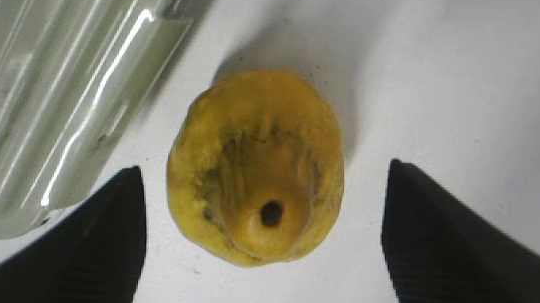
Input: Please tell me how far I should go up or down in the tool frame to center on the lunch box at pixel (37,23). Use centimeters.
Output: It's 3.0 centimeters up.
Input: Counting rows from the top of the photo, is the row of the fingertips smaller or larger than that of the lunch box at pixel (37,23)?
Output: The row number is larger for the fingertips.
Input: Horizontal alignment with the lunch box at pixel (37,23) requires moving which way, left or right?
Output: Left, judging by the image.
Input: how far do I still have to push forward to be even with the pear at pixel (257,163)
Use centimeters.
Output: Around 1.7 centimeters to go.
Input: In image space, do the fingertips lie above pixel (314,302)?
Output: Yes.
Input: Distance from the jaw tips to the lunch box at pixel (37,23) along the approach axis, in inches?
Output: Still 2.0 inches.
